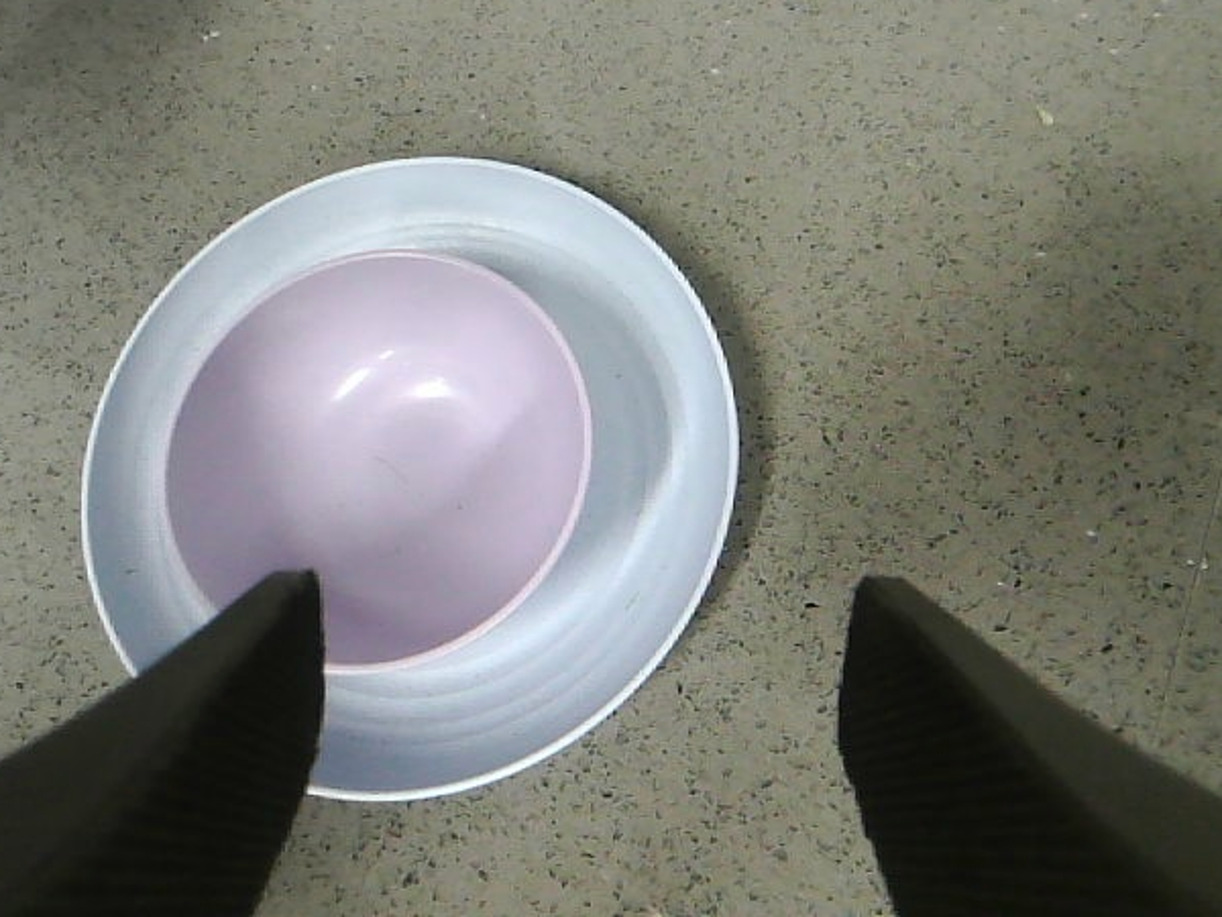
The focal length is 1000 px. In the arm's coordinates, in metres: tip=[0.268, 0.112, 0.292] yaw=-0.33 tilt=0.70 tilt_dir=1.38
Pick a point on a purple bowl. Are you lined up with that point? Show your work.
Purple bowl: pixel (383, 433)
Spot straight below the gripper: (652, 699)
Gap right in the picture ≈ -0.094 m
Gap up in the picture ≈ 0.088 m
Picture right, in the arm's axes = (cos(yaw), sin(yaw)) = (cos(-0.33), sin(-0.33)) = (0.946, -0.324)
Picture up, in the arm's axes = (-sin(yaw), cos(yaw)) = (0.324, 0.946)
Move = gap right · picture right + gap up · picture up = -0.094 · (0.946, -0.324) + 0.088 · (0.324, 0.946) = (-0.060, 0.114) m
Target = tip + move = (0.268, 0.112) + (-0.060, 0.114) = (0.208, 0.226) m
Distance to move = √((-0.060)² + 0.114²) = 0.129 m
Lined up (within 0.02 m)? 0.129 ≥ 0.02, so no
